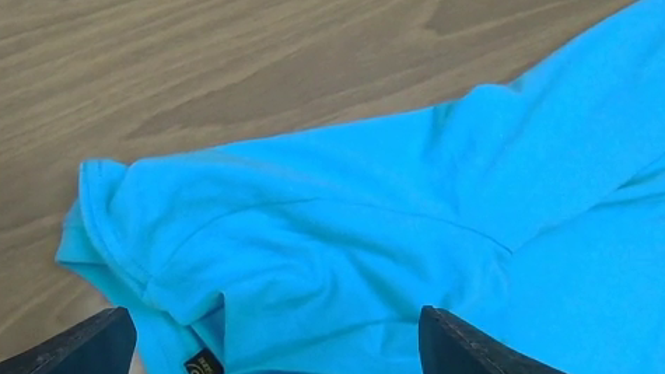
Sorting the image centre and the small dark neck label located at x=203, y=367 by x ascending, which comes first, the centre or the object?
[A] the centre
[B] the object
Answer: [B] the object
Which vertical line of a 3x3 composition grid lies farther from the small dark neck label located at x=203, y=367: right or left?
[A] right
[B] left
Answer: [A] right
